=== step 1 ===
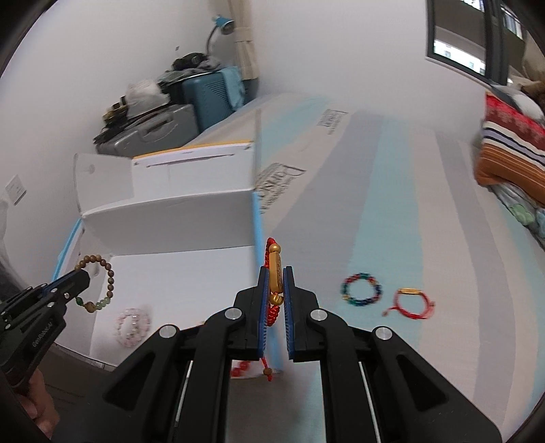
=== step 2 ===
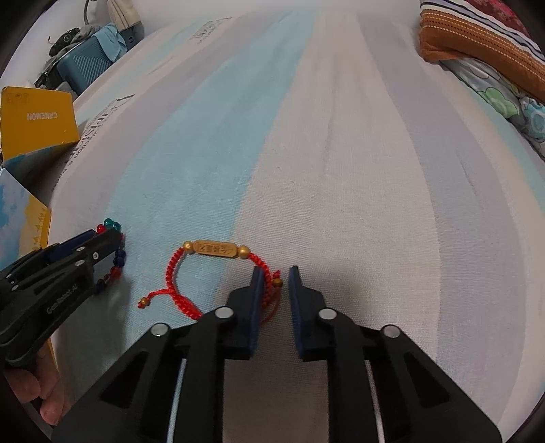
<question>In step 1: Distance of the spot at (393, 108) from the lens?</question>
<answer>Approximately 870 mm</answer>
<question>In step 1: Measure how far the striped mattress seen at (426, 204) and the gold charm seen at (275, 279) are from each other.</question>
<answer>Approximately 528 mm</answer>
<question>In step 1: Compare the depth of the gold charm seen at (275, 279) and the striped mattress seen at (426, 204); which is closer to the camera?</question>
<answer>The gold charm</answer>
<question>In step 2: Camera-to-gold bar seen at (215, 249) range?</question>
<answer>Approximately 126 mm</answer>
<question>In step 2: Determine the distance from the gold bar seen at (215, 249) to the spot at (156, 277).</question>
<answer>Approximately 48 mm</answer>
